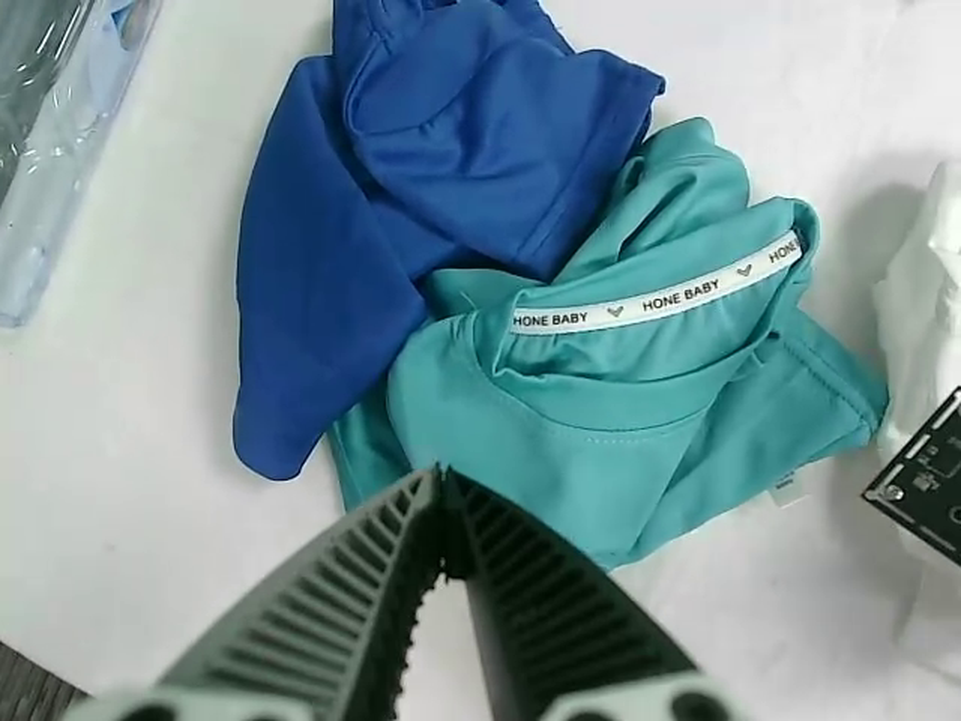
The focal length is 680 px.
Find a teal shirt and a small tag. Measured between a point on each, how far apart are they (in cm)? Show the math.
Teal shirt: at (632, 397), depth ≈ 24.9 cm
Small tag: at (652, 307), depth ≈ 24.7 cm
Difference in the image plane ≈ 3.4 cm
Depth difference = 24.9 − 24.7 = 0.2 cm
Total distance = √(difference in the image plane² + depth difference²) = √(3.4² + 0.2²) = 3.4 cm
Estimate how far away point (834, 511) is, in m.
0.28
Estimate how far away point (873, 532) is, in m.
0.27
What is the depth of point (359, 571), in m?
0.10
